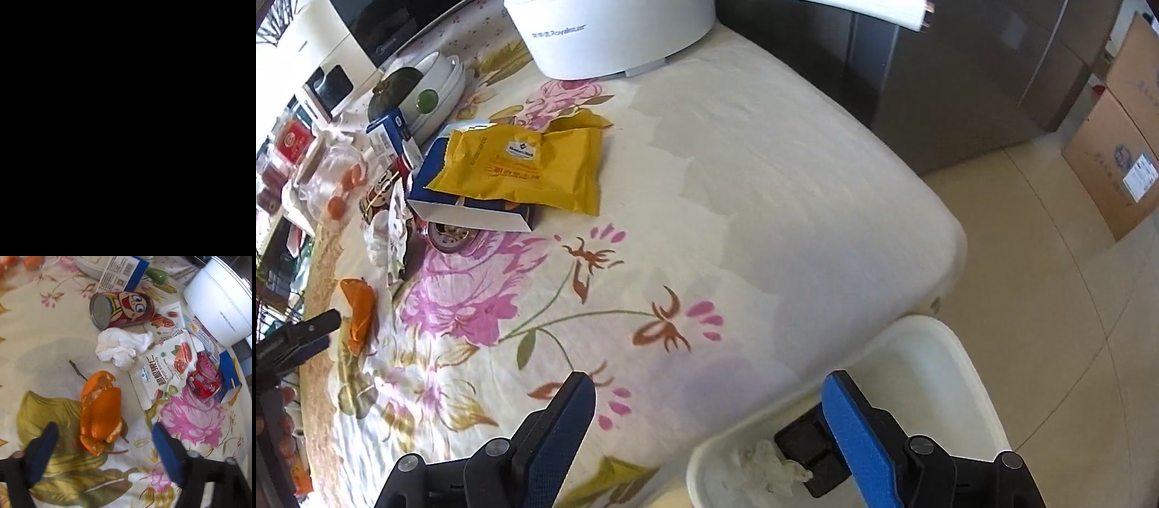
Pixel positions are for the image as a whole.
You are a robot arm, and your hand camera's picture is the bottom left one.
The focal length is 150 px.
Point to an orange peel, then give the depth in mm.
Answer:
[100, 413], 136 mm

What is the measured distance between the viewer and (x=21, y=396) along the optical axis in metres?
0.12

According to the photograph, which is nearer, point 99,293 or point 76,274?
point 99,293

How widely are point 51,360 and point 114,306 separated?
0.316 feet

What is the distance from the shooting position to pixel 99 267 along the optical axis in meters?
0.20

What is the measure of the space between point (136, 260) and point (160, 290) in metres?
0.17

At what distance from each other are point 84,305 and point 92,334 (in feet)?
0.20

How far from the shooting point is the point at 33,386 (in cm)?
13.2

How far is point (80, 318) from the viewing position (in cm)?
18.7

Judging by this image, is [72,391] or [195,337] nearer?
[72,391]

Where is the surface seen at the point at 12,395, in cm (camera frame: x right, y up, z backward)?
(-11.4, -1.3, -11.8)

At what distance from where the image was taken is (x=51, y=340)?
0.515ft

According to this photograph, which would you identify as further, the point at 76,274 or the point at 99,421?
the point at 76,274

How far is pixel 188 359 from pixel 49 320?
190mm

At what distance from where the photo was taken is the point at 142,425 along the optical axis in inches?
6.72

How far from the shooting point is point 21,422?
0.11 metres

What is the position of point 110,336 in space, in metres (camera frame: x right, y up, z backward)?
(-0.017, 0.052, -0.163)

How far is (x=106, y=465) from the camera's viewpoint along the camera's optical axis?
0.448 ft
